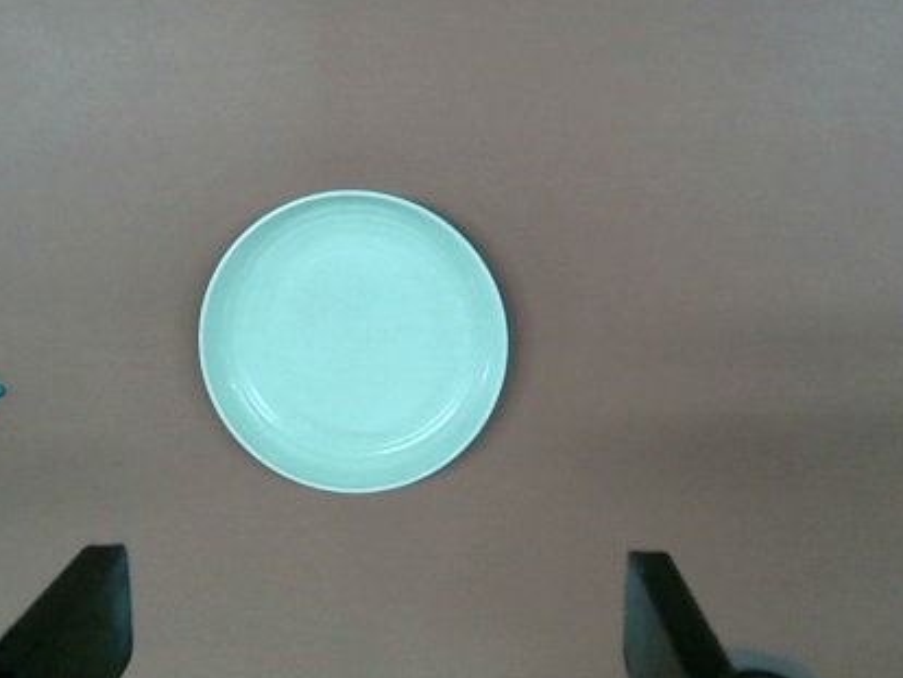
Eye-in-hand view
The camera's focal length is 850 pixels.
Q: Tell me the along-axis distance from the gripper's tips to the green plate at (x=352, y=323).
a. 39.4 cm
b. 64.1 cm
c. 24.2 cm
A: a
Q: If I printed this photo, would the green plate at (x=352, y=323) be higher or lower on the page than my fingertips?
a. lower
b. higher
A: b
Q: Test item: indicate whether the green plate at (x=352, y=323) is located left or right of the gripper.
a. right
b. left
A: b
